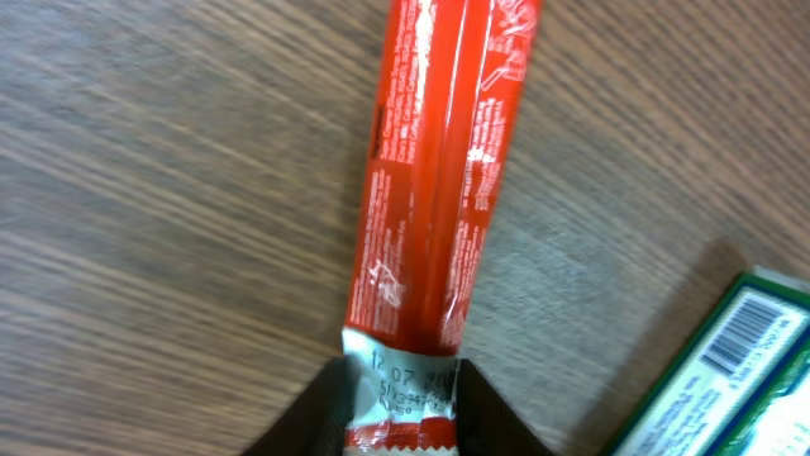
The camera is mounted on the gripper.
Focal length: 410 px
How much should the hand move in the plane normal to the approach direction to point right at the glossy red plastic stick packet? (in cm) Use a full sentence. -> In the wrist camera view, aligning the jaws with the glossy red plastic stick packet takes a move of 1.0 centimeters right and 6.9 centimeters up.
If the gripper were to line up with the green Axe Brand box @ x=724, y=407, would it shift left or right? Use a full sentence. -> Horizontally, the green Axe Brand box is offset from the gripper to the right.
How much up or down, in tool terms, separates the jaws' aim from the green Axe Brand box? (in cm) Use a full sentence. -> According to the wrist camera, the green Axe Brand box sits relative to the claw's center line at 2.3 centimeters down.
